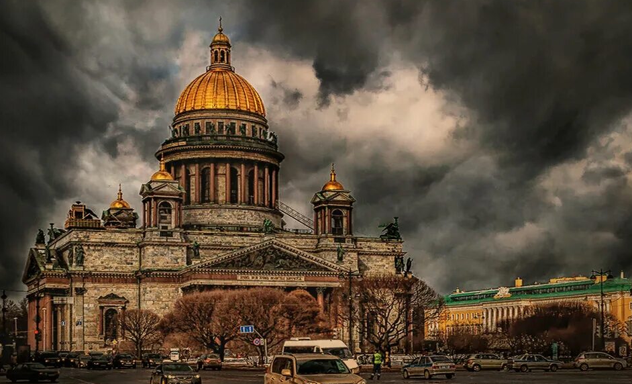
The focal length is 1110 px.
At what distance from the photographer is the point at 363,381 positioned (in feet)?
108

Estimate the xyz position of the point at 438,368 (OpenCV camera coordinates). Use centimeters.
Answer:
(762, 1100, 6884)

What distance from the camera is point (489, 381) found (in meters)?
61.9

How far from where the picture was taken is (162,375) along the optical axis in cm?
5422

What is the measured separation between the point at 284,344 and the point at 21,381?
80.2 ft

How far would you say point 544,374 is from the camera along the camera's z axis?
76.6 m

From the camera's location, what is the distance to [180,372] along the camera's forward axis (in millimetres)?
53895

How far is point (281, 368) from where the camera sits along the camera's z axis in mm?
34808

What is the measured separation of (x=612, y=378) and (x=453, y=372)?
9.53 meters

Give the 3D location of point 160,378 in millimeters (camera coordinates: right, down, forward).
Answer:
(-7647, 9172, 54689)

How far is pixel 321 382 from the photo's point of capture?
1252 inches

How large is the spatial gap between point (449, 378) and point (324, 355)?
1414 inches

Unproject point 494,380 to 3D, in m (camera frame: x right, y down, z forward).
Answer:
(10.13, 10.75, 62.89)

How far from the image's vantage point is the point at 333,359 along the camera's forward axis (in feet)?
111

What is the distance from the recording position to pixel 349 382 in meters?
32.1
